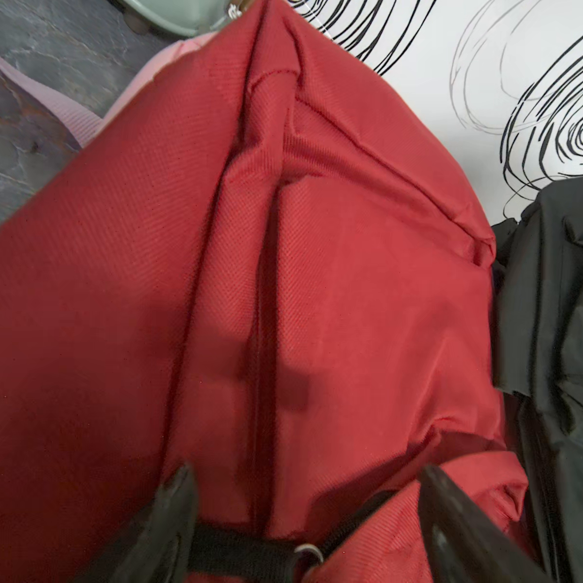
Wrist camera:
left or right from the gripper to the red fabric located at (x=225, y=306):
Left.
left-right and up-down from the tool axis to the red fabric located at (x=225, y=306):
Left by 1.0 in / up by 1.5 in.
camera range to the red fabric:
4.1 in.
